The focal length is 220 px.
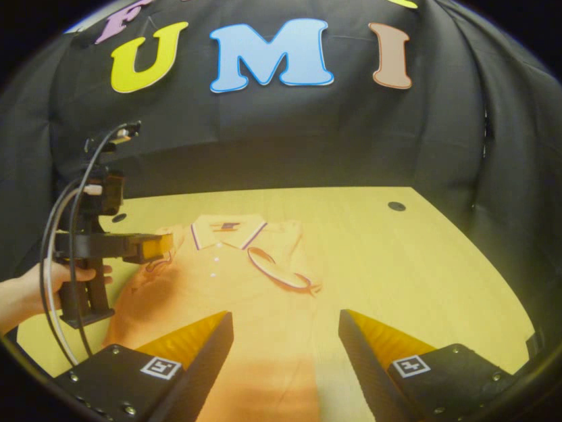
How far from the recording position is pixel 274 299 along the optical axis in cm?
29.1

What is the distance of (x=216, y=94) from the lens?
1.690ft

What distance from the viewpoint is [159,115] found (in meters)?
0.528

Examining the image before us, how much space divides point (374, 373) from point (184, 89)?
0.737 meters

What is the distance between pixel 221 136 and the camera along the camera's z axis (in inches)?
22.67

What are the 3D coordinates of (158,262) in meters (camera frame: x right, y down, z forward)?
(-0.223, 0.102, 0.334)

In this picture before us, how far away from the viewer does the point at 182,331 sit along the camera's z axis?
10.1cm

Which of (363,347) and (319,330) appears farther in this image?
(319,330)

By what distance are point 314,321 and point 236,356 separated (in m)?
0.118

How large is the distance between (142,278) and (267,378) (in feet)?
0.915

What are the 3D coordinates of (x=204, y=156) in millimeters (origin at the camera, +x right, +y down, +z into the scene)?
(-231, -188, 604)

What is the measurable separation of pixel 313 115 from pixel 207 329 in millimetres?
611

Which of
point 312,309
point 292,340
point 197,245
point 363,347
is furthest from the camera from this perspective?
point 197,245

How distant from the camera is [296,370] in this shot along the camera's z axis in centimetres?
18.7

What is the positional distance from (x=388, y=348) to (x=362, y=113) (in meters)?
0.656

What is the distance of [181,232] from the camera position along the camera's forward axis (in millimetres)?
436

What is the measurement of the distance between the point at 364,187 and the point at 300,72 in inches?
17.65

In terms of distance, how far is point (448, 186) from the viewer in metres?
0.589

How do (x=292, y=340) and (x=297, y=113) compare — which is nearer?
(x=292, y=340)

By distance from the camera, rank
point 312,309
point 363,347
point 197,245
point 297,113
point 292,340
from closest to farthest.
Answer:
point 363,347, point 292,340, point 312,309, point 197,245, point 297,113

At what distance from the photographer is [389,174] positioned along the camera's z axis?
657 mm

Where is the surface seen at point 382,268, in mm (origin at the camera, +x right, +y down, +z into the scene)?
(179, 114, 337)

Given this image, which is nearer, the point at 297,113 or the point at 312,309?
the point at 312,309
